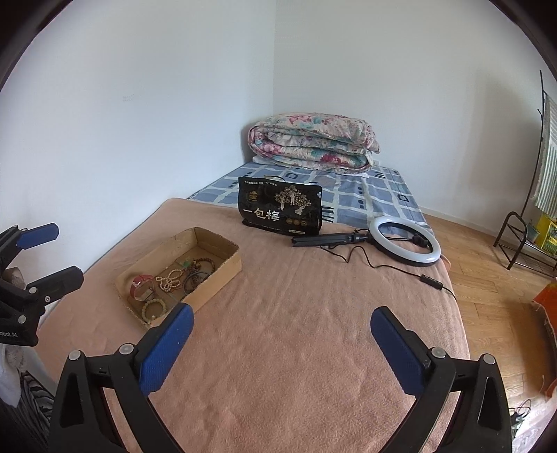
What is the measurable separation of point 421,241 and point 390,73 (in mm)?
1334

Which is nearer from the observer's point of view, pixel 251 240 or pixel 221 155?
pixel 251 240

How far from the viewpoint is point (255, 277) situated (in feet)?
1.528

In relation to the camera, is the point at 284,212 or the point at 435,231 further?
the point at 435,231

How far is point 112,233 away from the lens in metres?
0.530

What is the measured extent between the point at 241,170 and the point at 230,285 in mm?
854

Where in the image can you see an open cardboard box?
(226, 260)

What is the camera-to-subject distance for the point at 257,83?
112.6 centimetres

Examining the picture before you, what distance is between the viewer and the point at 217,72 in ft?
2.473

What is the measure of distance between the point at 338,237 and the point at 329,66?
4.612 feet

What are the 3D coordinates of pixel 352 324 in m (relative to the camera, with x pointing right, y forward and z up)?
(0.136, 0.366, -0.155)

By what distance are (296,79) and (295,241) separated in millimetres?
1411

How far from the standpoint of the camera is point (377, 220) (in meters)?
0.649

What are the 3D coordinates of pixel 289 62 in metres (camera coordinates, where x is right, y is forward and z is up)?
(0.071, 1.195, 1.344)

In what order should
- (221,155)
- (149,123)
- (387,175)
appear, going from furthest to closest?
(387,175)
(221,155)
(149,123)

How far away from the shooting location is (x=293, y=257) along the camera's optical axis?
52.7 centimetres

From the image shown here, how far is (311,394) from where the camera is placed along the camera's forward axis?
0.261 meters

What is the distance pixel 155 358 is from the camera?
0.066 meters
